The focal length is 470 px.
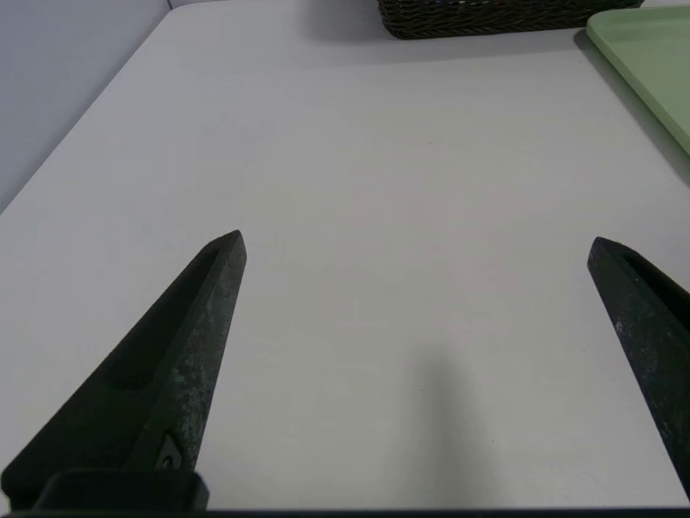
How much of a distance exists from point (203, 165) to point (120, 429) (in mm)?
273

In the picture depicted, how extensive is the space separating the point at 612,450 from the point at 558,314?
2.40 inches

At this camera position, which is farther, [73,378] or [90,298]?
[90,298]

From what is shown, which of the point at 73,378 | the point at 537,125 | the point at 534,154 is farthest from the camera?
the point at 537,125

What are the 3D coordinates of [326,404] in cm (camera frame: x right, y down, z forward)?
(-0.7, 5.8, 18.6)

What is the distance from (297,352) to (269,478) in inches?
2.08

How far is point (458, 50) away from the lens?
0.40m

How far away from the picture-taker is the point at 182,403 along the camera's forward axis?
0.08m

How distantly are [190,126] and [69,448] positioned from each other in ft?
1.08

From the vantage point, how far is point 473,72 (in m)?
0.37

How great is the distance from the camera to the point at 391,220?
25.8cm

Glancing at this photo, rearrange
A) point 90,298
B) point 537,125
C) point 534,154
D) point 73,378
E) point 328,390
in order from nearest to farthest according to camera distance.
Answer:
point 328,390
point 73,378
point 90,298
point 534,154
point 537,125

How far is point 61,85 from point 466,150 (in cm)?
31.8

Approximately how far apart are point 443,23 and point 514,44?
0.217ft

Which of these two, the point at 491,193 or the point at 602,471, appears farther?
the point at 491,193

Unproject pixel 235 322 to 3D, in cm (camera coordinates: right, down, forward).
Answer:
(-5.1, 3.0, 22.1)

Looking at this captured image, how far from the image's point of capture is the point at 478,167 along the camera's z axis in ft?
0.93

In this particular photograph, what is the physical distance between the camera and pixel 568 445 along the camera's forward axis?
6.33 inches

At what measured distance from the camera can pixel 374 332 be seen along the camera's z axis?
0.680ft

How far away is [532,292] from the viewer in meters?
0.21

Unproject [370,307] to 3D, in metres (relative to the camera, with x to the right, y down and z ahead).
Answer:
(0.012, 0.023, 0.217)

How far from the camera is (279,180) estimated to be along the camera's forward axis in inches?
11.64

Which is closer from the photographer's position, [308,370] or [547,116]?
[308,370]
